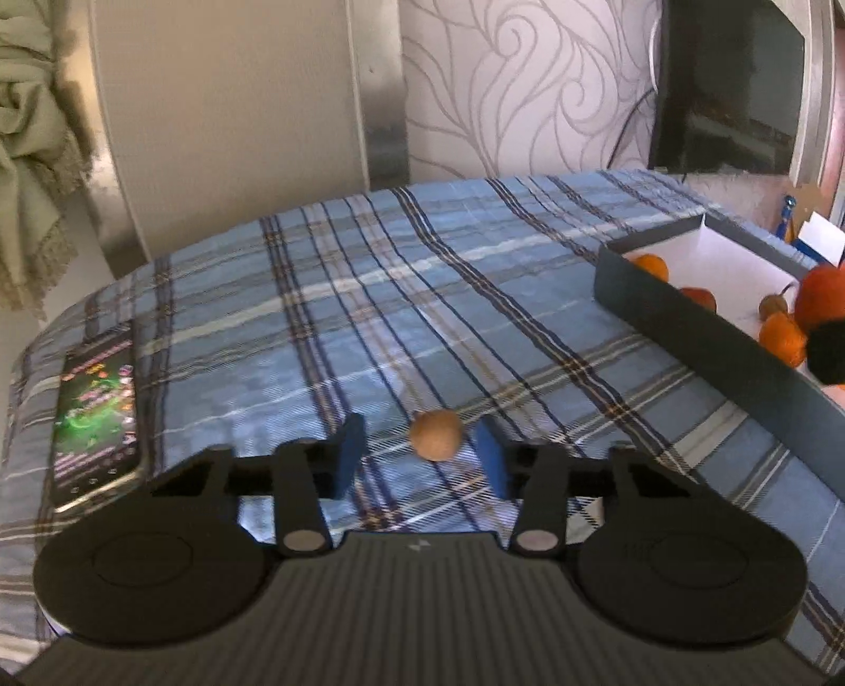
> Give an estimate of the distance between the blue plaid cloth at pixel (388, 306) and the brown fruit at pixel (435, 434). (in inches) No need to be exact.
5in
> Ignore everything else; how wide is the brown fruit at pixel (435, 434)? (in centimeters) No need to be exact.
2cm
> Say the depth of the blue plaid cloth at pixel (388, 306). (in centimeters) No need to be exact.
27cm
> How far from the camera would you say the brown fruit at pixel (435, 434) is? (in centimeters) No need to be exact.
16cm
